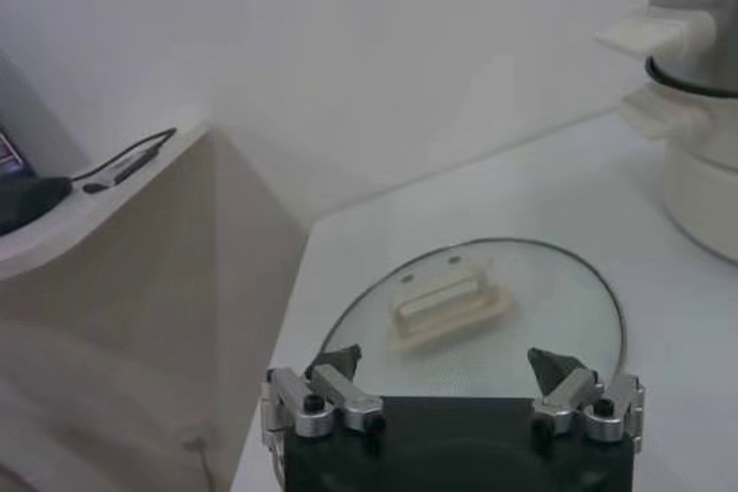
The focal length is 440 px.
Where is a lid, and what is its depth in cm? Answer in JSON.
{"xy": [491, 297], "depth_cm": 37.1}
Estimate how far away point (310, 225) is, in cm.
73.4
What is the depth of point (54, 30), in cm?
56.1
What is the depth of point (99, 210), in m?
0.40
